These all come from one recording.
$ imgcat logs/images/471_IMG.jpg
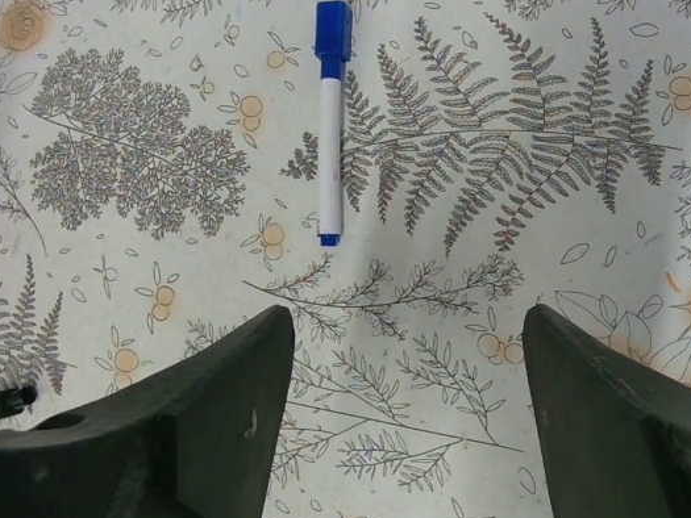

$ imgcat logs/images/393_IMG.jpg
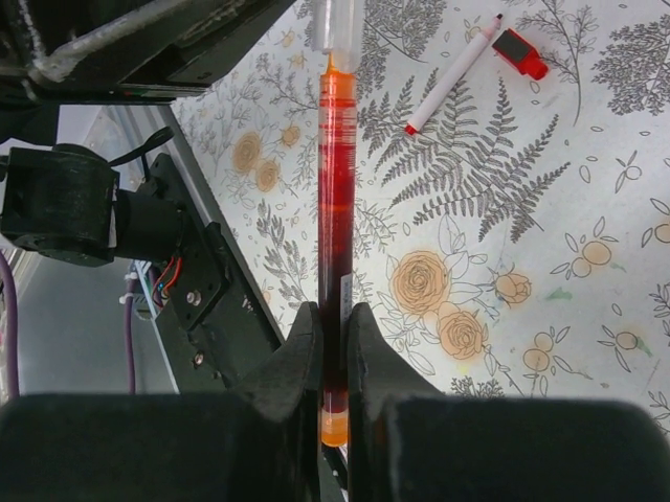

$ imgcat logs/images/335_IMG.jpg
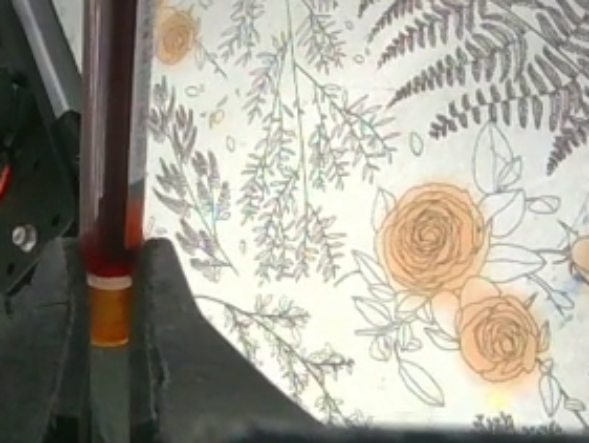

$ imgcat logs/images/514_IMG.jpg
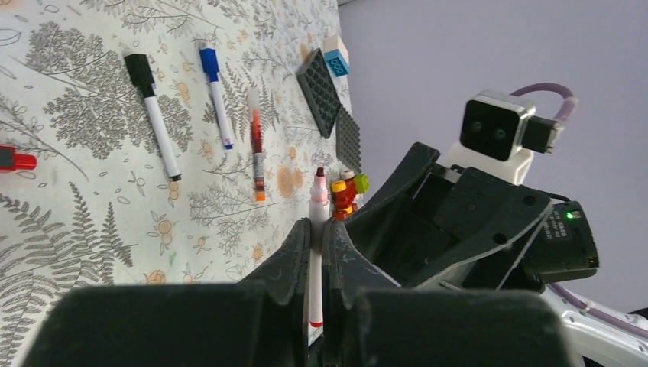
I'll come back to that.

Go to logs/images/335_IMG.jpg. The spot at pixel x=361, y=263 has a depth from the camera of 34.3 centimetres.
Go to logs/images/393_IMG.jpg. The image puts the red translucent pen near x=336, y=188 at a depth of 11.4 centimetres.
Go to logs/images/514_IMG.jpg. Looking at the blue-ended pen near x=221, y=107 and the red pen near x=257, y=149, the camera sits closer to the blue-ended pen.
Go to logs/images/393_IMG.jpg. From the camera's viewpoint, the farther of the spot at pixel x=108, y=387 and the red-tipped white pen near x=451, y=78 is the spot at pixel x=108, y=387.
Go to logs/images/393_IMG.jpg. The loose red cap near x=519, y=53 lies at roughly 24.7 centimetres from the camera.
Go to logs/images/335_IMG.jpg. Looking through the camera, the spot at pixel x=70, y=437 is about 6.9 centimetres away.
